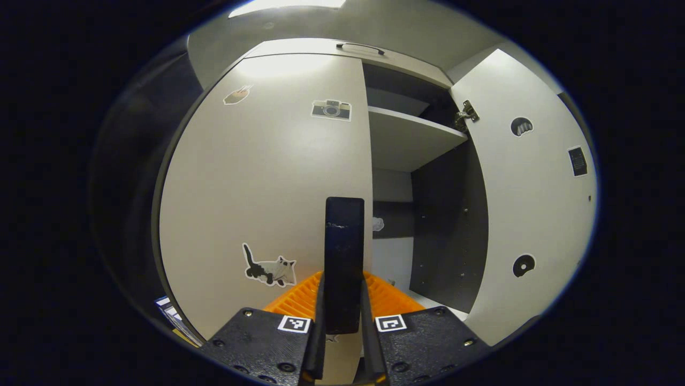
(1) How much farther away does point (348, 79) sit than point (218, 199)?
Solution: about 2.8 inches
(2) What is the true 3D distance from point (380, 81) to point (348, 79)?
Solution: about 6.2 inches
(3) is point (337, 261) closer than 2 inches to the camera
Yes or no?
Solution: no
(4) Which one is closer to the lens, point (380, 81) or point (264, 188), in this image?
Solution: point (264, 188)
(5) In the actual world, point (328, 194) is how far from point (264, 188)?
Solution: about 2.5 inches
